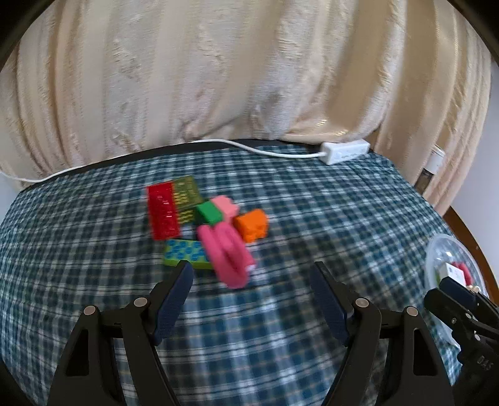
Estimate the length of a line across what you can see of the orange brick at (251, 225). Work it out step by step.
Real size ≈ 3.4 cm
Edge pixels: (246, 213), (257, 238)
Apparent size = √((257 − 246)² + (238 − 213)²) = 27 px
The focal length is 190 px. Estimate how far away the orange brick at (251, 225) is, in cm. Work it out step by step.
Distance from the camera = focal length × real size ÷ apparent size = 190 × 3.4 ÷ 27 = 23.9 cm
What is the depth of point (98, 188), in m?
0.29
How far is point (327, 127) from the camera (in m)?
0.40
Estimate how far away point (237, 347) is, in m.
0.15
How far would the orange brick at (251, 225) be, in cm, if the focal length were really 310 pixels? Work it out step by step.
Distance from the camera = focal length × real size ÷ apparent size = 310 × 3.4 ÷ 27 = 39.0 cm
